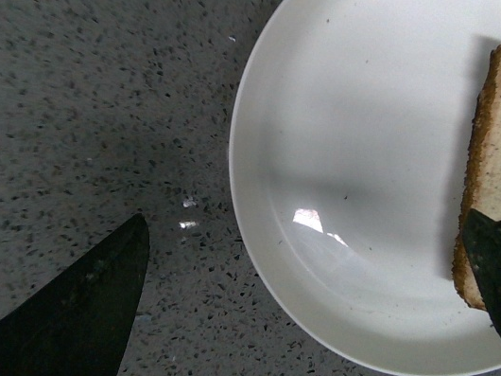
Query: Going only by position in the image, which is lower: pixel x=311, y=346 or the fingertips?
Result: pixel x=311, y=346
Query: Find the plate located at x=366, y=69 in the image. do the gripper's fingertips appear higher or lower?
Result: lower
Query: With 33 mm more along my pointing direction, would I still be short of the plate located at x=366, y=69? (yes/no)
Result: yes
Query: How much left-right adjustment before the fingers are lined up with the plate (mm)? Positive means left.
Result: -32
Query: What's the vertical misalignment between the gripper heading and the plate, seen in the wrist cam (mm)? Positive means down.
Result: -19
